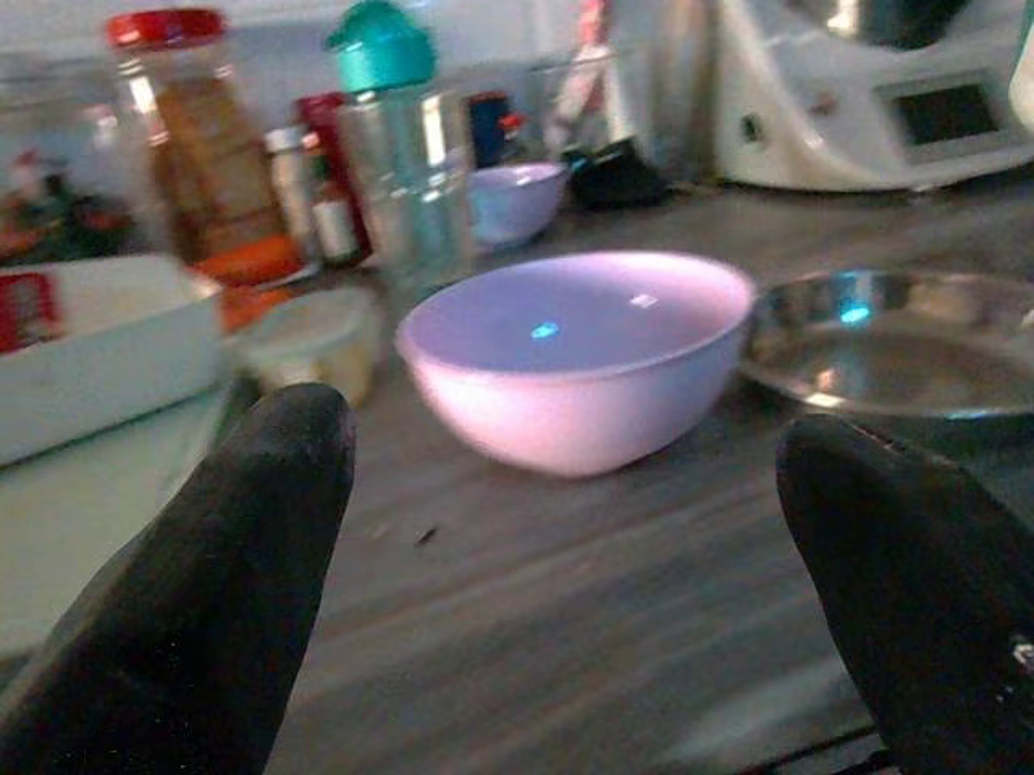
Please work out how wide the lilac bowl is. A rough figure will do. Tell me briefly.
I'd estimate 12 cm.
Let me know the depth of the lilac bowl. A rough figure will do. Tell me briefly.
The depth is 32 cm.
